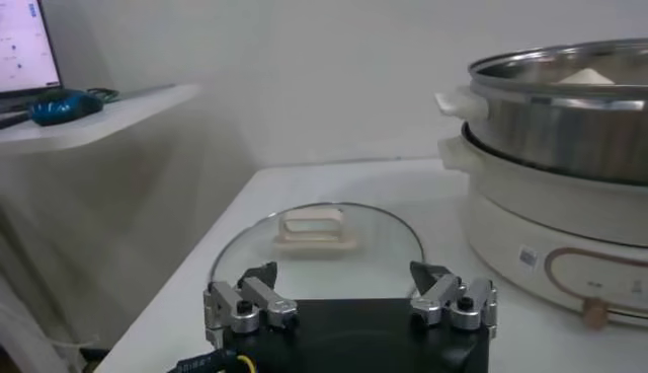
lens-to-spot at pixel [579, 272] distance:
292mm
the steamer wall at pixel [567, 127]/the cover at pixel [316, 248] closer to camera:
the steamer wall
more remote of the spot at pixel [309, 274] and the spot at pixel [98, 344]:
the spot at pixel [98, 344]
